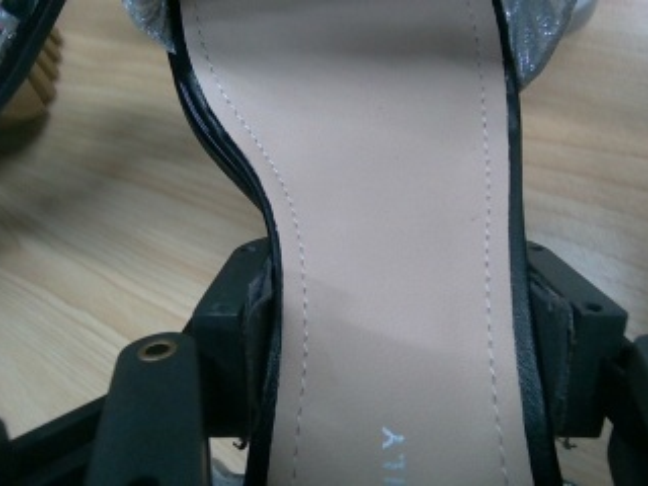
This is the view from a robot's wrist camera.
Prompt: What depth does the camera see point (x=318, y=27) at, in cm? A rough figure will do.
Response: I'd say 9 centimetres.

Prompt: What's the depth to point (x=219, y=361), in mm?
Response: Close to 70 millimetres.

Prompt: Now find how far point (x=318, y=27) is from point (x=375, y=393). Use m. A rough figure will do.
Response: 0.07 metres

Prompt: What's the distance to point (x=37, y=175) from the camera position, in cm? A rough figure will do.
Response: 27 centimetres or so.

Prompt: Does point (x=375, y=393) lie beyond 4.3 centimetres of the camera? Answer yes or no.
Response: yes

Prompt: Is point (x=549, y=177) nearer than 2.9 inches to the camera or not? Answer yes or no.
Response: no

